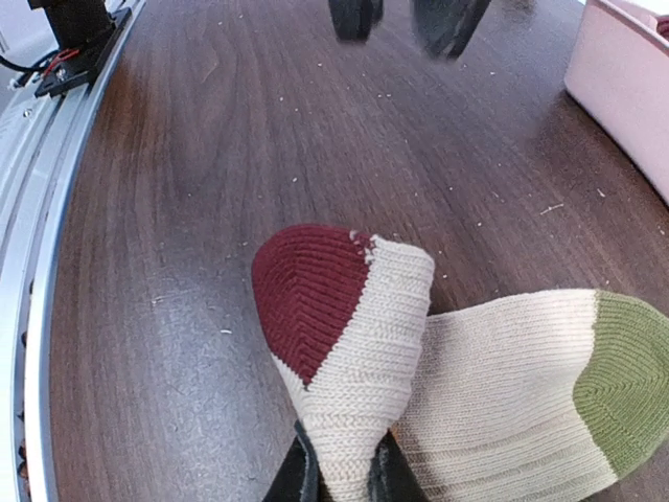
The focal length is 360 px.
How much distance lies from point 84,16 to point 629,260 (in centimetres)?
46.6

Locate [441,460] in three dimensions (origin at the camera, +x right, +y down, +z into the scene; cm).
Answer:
(3.2, 6.5, 9.3)

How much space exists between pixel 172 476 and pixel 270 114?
17.9cm

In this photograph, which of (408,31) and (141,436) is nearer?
(141,436)

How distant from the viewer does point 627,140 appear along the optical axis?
165 millimetres

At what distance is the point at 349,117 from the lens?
0.185 m

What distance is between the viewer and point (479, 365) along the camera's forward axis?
109mm

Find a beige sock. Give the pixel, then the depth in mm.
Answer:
(502, 387), 104 mm

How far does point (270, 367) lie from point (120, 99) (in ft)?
0.730

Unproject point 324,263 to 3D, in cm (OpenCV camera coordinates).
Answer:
(-0.4, 0.4, 9.0)

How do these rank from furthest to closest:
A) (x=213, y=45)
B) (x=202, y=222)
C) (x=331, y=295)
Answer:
1. (x=213, y=45)
2. (x=202, y=222)
3. (x=331, y=295)

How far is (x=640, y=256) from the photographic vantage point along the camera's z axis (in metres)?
0.136

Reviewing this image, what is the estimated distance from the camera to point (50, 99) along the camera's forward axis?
0.726 feet

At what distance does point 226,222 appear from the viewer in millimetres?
147

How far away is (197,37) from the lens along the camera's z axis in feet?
0.851

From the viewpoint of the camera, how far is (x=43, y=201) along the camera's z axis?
15.7 centimetres

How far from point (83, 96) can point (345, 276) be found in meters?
0.281
